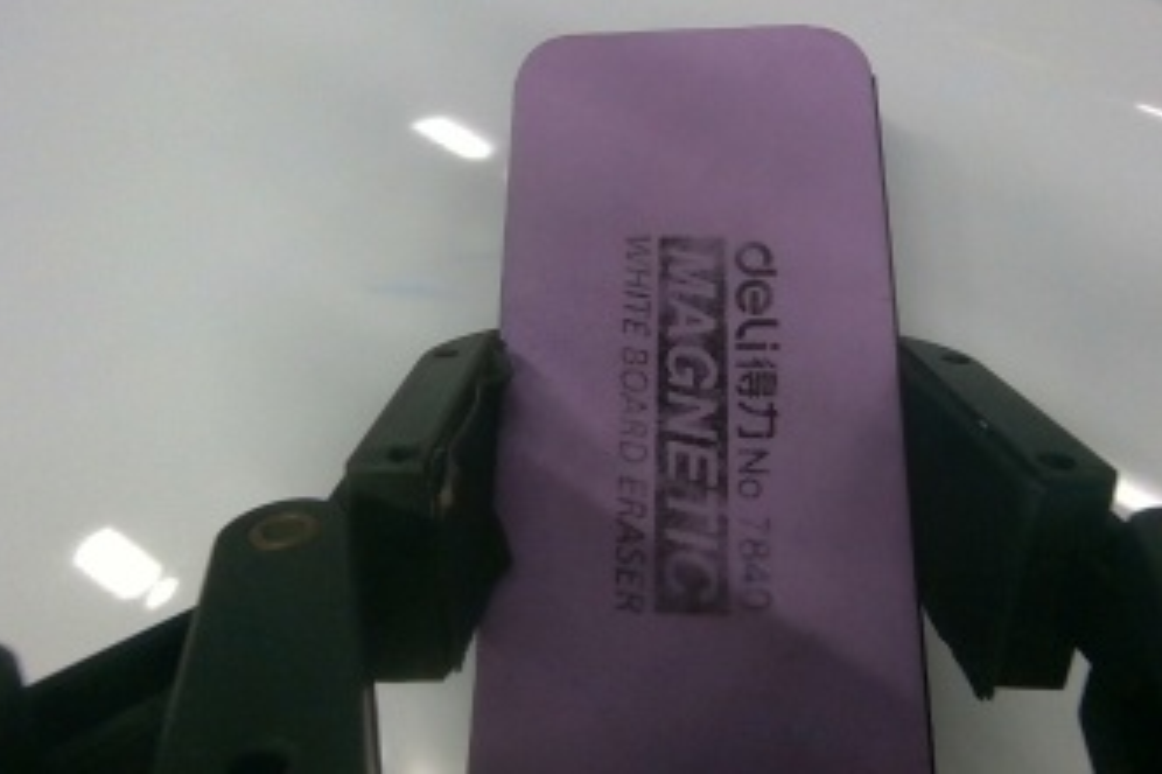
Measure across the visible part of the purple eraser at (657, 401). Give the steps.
Physical size ≈ 4.3 cm
Edge pixels: (505, 401), (897, 401)
Size in the image = 897 − 505 = 392 px
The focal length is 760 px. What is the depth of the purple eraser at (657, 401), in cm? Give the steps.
Depth = focal length × physical size / size in the image = 760 × 4.3 / 392 = 8.3 cm
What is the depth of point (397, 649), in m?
0.073
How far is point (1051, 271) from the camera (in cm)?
12.4
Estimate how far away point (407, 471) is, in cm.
6.6
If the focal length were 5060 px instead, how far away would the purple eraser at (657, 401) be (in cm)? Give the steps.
Depth = focal length × physical size / size in the image = 5060 × 4.3 / 392 = 55.5 cm
